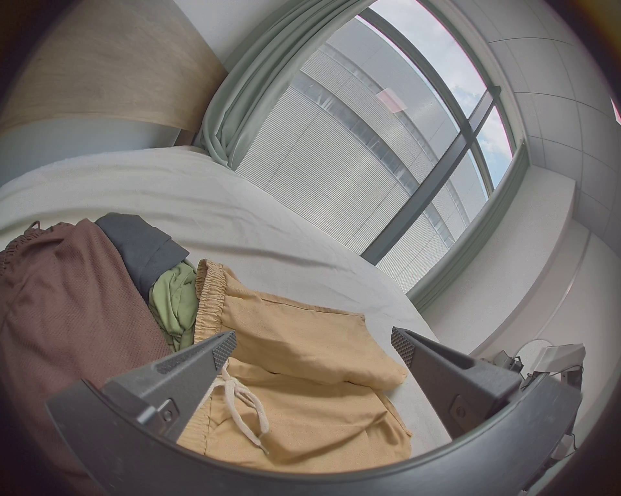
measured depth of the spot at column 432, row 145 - 42.7 in
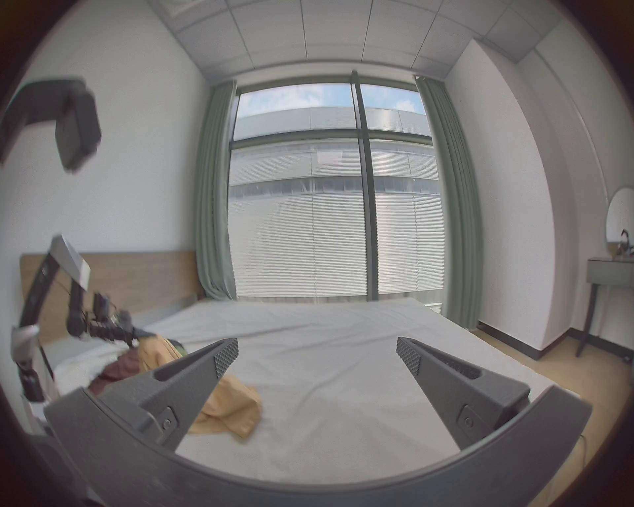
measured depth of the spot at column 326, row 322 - 40.5 in
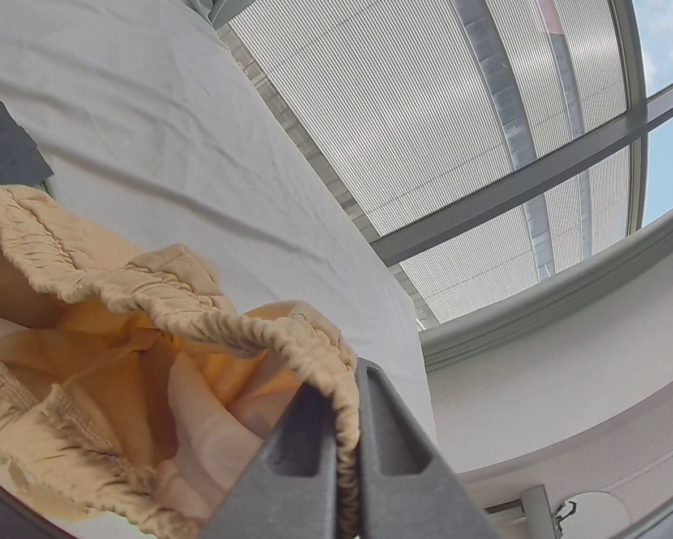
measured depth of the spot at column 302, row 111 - 41.9 in
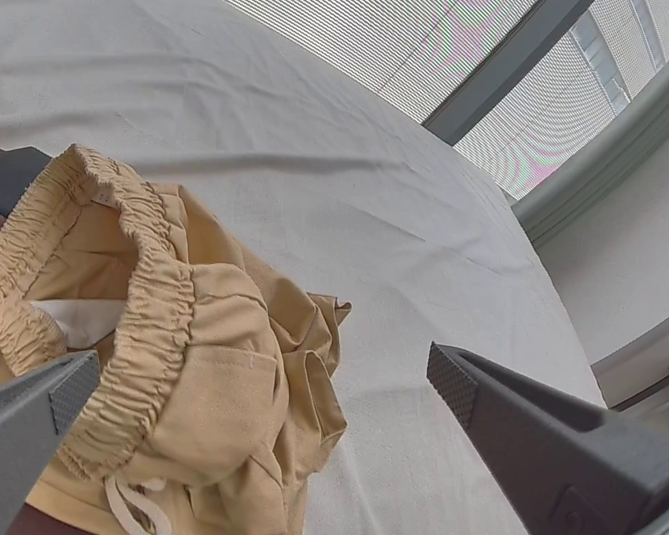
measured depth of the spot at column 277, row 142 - 20.6 in
